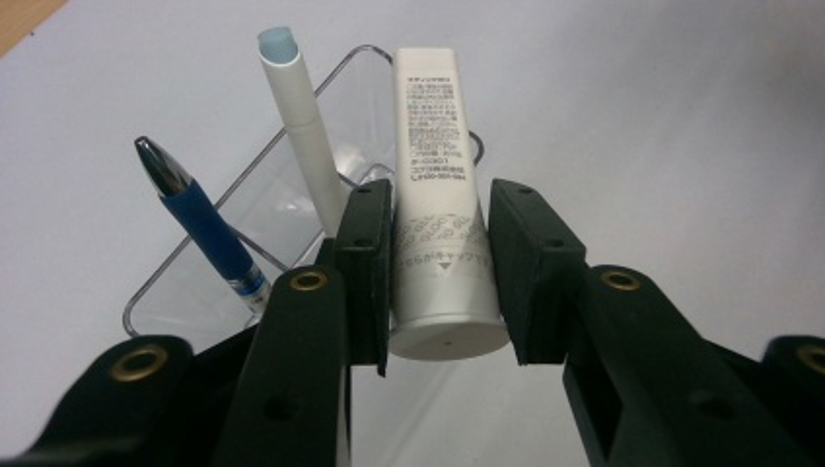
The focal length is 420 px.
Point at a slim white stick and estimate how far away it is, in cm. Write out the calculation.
Location: (302, 137)
Edge pixels: (288, 137), (323, 125)
Size in pixels = √((323 − 288)² + (137 − 125)²) = 37 px
Real size ≈ 1.2 cm
Distance = focal length × real size ÷ size in pixels = 420 × 1.2 ÷ 37 = 13.6 cm
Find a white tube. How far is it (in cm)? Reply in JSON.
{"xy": [440, 205], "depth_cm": 8.8}
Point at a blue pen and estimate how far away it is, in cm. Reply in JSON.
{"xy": [203, 226], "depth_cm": 12.8}
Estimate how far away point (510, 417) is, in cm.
22.1
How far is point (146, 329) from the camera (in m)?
0.14
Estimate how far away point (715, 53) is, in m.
0.28
